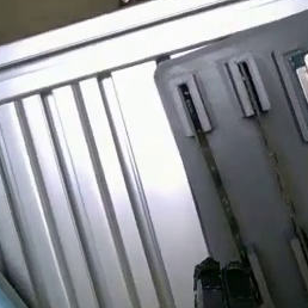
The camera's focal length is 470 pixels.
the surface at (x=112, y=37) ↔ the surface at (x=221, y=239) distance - 14.5 cm.
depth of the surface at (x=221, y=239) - 29.0 cm.
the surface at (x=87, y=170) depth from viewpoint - 30.7 cm.
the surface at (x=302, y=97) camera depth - 27.2 cm.
